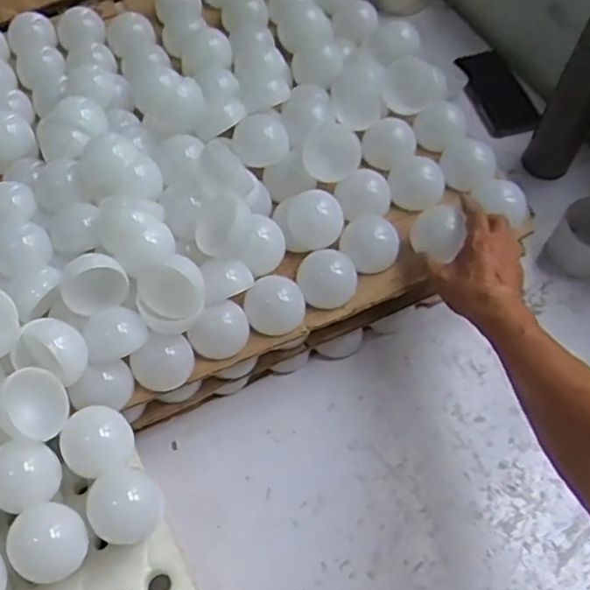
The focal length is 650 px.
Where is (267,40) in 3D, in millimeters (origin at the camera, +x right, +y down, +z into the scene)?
(-38, -329, 879)

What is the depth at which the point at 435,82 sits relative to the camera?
825 millimetres

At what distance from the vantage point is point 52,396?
0.570m

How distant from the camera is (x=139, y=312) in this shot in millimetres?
633

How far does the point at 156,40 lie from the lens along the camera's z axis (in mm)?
899

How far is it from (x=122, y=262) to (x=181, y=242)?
0.090m

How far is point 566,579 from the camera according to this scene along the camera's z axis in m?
0.673

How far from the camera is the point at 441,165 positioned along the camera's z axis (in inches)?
31.41

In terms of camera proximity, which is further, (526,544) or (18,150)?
(18,150)

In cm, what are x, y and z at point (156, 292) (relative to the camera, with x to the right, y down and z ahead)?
(-13.7, -0.2, 62.8)

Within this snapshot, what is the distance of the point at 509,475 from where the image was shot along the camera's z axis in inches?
28.57

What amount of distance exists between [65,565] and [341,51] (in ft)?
2.281

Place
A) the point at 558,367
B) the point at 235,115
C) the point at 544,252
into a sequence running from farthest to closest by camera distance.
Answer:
the point at 544,252, the point at 235,115, the point at 558,367

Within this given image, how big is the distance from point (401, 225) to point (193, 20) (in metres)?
0.412

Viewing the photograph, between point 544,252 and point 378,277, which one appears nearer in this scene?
point 378,277

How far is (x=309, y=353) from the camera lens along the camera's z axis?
77.6 centimetres

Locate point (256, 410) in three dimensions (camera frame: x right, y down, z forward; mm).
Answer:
(-45, 136, 746)

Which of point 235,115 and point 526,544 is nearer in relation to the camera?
point 526,544

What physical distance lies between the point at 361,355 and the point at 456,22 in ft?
2.016

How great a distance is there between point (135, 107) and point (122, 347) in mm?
362

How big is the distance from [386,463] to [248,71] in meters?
0.510

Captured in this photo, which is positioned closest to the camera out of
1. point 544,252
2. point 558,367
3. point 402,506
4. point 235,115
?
point 558,367

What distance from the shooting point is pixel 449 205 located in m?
0.726
